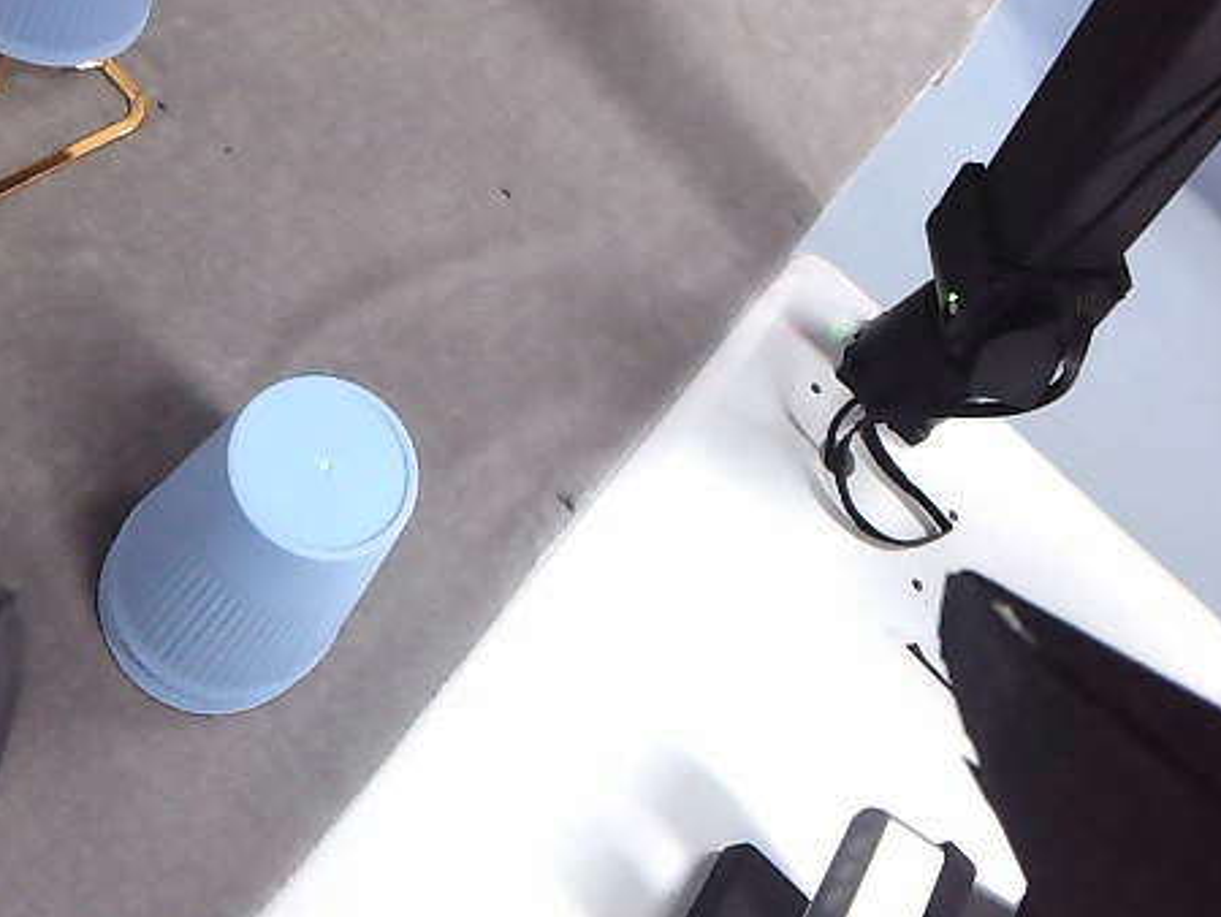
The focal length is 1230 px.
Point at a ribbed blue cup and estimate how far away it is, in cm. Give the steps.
Location: (240, 568)
Edge pixels: (181, 465), (340, 624)
Apparent size = √((340 − 181)² + (624 − 465)²) = 225 px
True size ≈ 7.0 cm
Depth = focal length × true size / apparent size = 1230 × 7.0 / 225 = 38.3 cm
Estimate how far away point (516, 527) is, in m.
0.516
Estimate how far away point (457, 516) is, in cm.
50.7
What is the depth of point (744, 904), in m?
0.457
